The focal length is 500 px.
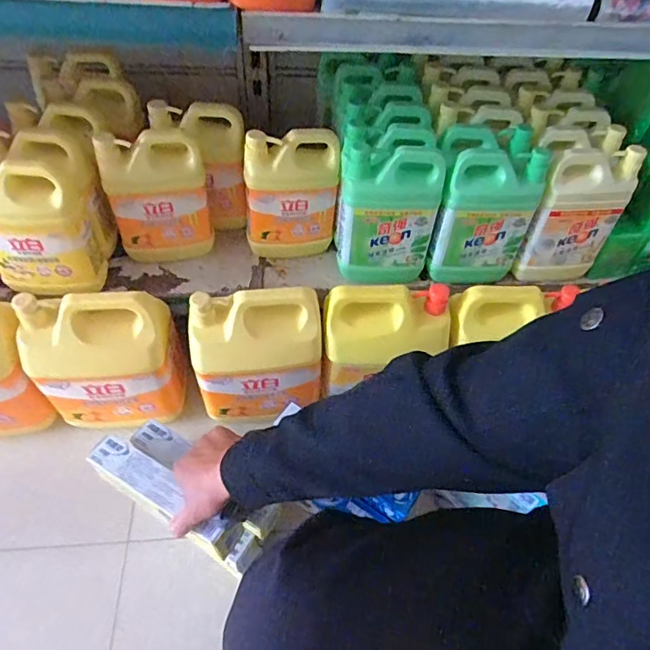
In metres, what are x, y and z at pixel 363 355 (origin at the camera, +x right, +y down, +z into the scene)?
(0.057, 0.046, 0.744)

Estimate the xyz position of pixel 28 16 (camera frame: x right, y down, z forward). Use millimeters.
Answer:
(-308, -321, 537)

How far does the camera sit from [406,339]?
2.413 feet

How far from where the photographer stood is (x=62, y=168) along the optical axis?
68.4 cm

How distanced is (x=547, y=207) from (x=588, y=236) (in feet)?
0.367

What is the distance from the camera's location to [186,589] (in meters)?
0.738

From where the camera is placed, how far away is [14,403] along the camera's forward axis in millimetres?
766

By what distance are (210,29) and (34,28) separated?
18.8 centimetres

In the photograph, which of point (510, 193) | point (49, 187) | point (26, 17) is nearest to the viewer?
point (26, 17)

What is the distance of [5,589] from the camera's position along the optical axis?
0.717m

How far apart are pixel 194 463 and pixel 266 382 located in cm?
22.6

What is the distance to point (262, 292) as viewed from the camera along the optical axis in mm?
716

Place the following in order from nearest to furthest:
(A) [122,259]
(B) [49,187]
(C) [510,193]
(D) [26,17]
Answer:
(D) [26,17]
(B) [49,187]
(C) [510,193]
(A) [122,259]

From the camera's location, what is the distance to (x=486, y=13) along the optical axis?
0.559m

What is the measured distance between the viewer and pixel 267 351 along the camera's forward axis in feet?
2.395

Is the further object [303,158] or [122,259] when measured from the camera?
[122,259]

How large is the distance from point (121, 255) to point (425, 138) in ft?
1.724

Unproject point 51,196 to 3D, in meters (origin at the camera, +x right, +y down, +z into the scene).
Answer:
(-0.355, -0.167, 0.668)

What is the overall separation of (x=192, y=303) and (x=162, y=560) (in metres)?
0.388

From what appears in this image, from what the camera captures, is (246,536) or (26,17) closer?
(26,17)

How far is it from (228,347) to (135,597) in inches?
14.99

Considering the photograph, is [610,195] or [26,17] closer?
[26,17]

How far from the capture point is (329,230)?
2.819ft
